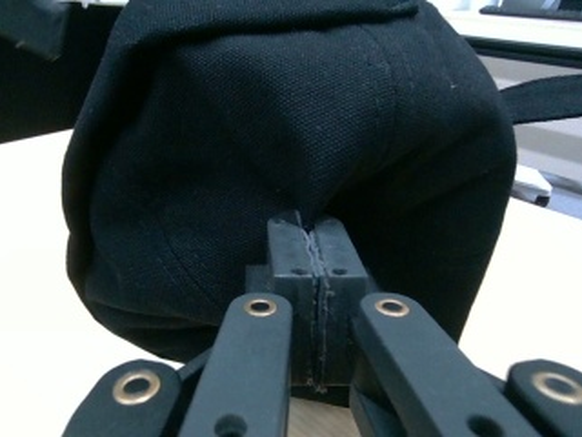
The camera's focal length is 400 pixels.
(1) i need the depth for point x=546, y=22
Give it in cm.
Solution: 137.7
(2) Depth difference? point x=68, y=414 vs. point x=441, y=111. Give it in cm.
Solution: 11.0
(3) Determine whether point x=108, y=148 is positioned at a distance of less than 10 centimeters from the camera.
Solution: no
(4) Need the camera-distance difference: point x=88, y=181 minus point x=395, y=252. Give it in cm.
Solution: -2.1
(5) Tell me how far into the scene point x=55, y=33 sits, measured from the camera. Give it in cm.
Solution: 16.7
